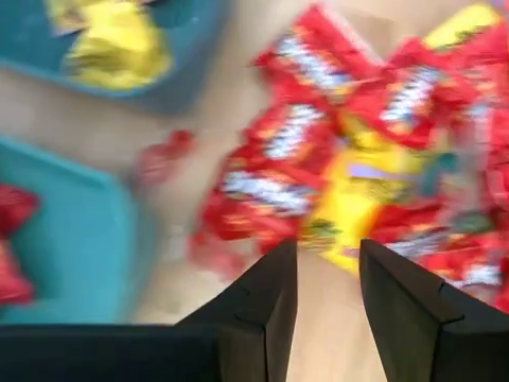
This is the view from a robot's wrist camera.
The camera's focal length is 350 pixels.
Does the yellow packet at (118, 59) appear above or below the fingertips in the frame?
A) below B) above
B)
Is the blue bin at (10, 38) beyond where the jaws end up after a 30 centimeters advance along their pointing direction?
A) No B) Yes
A)
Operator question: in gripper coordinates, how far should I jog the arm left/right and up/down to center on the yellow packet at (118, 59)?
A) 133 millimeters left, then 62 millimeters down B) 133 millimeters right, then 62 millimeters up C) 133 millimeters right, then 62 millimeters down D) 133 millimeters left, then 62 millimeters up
D)
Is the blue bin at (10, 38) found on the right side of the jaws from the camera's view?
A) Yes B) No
B)
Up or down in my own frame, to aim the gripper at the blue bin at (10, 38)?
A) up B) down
A)
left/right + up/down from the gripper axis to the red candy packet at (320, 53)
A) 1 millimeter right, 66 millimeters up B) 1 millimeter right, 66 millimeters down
A)
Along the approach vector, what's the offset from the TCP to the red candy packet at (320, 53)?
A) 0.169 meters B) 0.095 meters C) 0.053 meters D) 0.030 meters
A)
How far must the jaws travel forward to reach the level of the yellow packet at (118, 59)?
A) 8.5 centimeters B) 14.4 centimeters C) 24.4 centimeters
B)
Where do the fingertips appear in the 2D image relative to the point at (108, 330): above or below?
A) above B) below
A)
